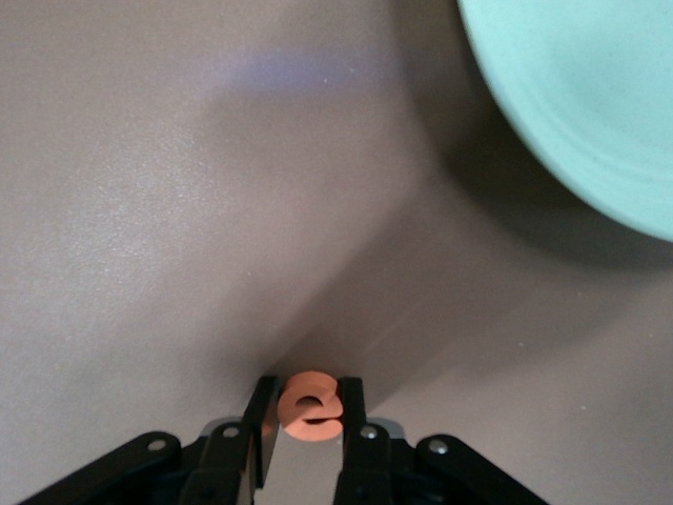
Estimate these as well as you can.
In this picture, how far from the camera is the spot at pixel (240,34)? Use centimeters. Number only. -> 12.6
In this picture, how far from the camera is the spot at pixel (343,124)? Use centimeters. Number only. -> 13.4
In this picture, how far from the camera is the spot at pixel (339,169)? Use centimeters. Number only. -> 13.8
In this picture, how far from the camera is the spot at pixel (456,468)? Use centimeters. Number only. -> 10.1
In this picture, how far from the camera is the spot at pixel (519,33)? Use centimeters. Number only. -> 12.0
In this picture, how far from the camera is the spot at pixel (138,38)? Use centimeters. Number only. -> 12.5
